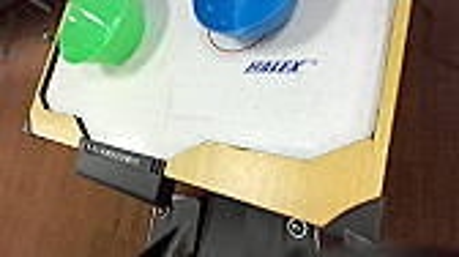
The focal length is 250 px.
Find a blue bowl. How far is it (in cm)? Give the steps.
Position in the image: (244, 20)
Edge pixels: (200, 20), (285, 20)
Span in the image = 285 − 200 = 85 px
Physical span ≈ 11.9 cm
Depth = focal length × physical span ÷ span in the image = 250 × 11.9 ÷ 85 = 35.0 cm
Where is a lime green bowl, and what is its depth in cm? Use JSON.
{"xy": [102, 31], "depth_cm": 55.7}
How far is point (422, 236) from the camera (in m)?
0.80
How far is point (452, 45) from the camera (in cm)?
85.5
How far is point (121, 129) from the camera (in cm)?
44.7
